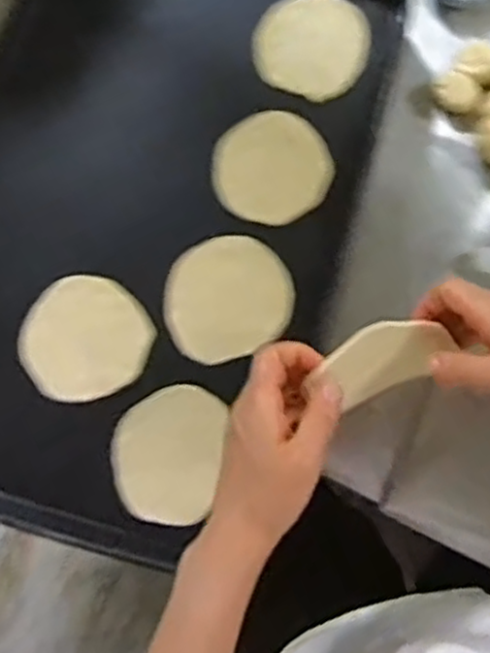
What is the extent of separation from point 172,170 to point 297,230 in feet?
0.59

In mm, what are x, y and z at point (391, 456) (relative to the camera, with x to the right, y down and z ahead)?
(141, 119, 694)

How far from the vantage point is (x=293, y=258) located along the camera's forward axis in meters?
0.69

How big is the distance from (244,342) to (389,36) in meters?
0.34

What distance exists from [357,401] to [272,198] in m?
0.26

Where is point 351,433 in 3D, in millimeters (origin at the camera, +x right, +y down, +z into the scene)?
(103, 97, 691)

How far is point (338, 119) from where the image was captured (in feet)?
2.22

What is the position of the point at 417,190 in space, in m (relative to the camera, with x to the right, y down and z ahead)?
(0.186, -0.146, 0.736)

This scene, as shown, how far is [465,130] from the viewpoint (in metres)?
0.72

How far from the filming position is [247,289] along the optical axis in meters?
0.66

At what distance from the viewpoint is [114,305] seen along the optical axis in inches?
26.79

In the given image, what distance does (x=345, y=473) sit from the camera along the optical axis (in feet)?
2.27

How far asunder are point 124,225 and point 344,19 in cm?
31.9

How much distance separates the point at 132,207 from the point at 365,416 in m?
0.33

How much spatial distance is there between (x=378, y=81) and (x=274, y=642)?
0.53 m

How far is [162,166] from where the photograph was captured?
2.553 ft

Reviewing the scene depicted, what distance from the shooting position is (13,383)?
72.6 cm

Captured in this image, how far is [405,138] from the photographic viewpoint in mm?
722
